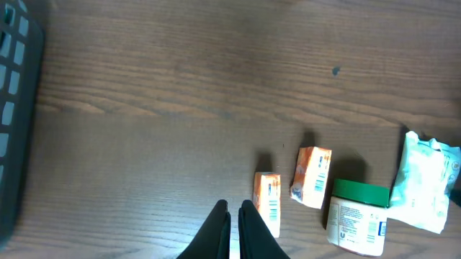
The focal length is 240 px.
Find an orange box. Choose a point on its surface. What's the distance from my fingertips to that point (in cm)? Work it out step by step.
Where the fingertips would meet: at (229, 212), depth: about 9.5 cm
Orange box: at (314, 157), depth: about 29.3 cm
Forward = object depth - fingertip depth = 29.3 - 9.5 = 19.8 cm
Right of the fingertips: about 10.4 cm
Down from the fingertips: about 0.1 cm
Straight-line distance = sqrt(forward^2 + right^2 + down^2) = sqrt(19.8^2 + 10.4^2 + 0.1^2) = 22.4 cm
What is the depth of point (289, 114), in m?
0.350
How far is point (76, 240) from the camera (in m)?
0.306
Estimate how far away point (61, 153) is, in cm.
31.5
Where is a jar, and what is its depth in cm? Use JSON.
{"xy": [357, 216], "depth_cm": 27.9}
